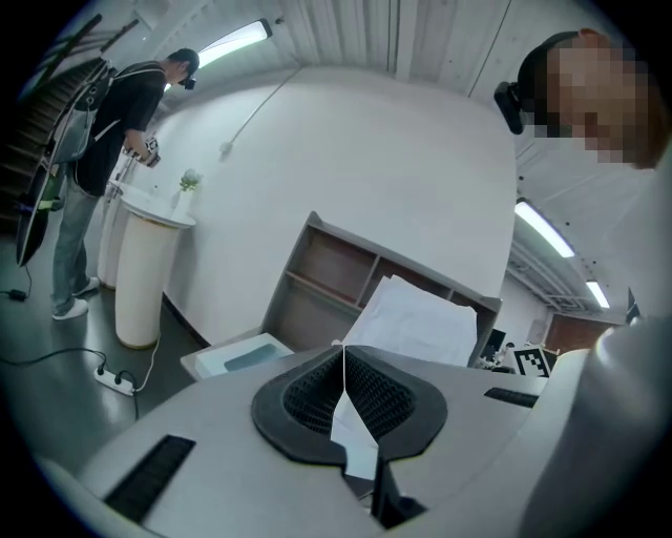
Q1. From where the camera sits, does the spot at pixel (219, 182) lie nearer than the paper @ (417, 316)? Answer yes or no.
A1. no

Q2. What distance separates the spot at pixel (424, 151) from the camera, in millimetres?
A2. about 699mm

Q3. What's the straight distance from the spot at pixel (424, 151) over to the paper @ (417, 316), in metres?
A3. about 0.910m

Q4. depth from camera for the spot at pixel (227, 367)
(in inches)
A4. about 14.2in

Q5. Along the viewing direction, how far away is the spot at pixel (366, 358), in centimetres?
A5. about 8.8cm

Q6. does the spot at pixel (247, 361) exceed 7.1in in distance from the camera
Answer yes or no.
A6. yes

